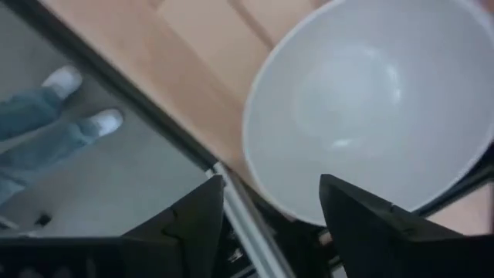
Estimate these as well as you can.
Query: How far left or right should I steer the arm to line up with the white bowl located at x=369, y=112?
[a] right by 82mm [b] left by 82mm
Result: [a] right by 82mm
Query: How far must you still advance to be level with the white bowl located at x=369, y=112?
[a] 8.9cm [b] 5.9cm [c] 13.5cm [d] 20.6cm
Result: [a] 8.9cm
